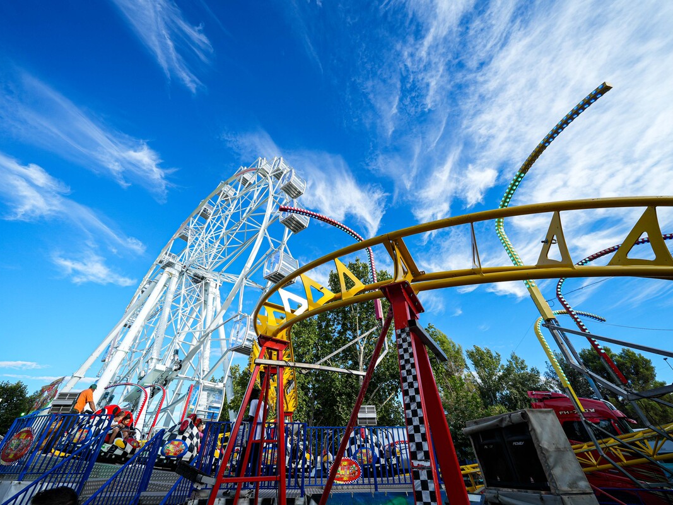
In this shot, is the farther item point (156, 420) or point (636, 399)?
point (156, 420)

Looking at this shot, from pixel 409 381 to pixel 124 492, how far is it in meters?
5.29

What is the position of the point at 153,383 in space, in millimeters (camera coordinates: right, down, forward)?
(-11081, 7949, 18949)

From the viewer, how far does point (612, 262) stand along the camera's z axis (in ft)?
14.2

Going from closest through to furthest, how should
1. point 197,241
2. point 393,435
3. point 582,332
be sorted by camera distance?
point 582,332, point 393,435, point 197,241

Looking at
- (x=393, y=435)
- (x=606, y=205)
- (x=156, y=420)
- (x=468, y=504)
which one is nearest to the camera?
(x=468, y=504)

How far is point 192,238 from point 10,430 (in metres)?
19.3

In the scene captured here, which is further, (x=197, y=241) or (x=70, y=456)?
(x=197, y=241)

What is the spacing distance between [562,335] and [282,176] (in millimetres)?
21024

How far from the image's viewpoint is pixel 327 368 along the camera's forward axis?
5380 millimetres

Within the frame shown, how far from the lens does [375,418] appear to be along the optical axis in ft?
33.8

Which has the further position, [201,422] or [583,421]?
[201,422]

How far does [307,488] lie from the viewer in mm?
6437

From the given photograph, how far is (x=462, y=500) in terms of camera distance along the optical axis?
2.84m

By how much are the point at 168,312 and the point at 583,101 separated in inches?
897

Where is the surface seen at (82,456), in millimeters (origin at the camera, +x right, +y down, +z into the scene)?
(-4421, 3544, 5409)

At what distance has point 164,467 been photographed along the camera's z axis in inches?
303

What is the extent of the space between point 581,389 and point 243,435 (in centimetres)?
4056

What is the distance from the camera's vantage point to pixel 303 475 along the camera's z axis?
5.86 m

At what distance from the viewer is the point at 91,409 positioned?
918cm

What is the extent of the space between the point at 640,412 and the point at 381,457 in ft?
19.1

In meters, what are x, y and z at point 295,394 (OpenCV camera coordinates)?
(-0.93, 3.19, 7.09)

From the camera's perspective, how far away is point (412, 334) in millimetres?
3944
